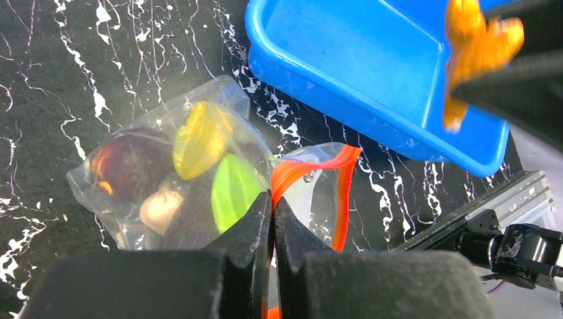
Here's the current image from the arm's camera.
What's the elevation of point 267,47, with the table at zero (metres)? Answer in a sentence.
Point 267,47 is 0.12 meters above the table.
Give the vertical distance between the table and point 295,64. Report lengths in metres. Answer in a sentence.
Measured up from the table, point 295,64 is at 0.12 meters.
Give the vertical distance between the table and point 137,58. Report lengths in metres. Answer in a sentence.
Relative to the table, the height of point 137,58 is 0.00 meters.
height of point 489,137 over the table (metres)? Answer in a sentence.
Relative to the table, the height of point 489,137 is 0.11 meters.
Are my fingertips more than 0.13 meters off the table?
Yes
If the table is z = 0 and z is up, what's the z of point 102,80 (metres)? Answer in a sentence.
Measured up from the table, point 102,80 is at 0.00 meters.
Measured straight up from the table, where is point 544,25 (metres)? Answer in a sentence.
Point 544,25 is 0.29 meters above the table.
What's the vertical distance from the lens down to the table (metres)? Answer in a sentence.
The lens's height over the table is 0.38 meters.
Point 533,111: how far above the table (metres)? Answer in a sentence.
Point 533,111 is 0.30 meters above the table.
